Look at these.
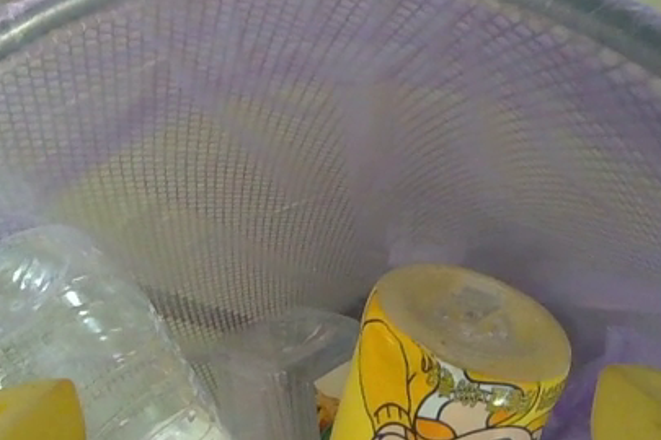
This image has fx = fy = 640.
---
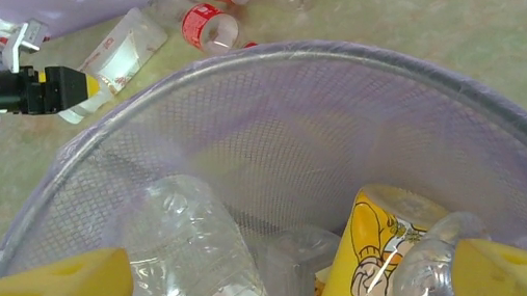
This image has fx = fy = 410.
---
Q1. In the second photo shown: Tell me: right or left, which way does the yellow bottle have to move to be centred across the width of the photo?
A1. left

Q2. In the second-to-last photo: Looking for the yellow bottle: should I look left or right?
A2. right

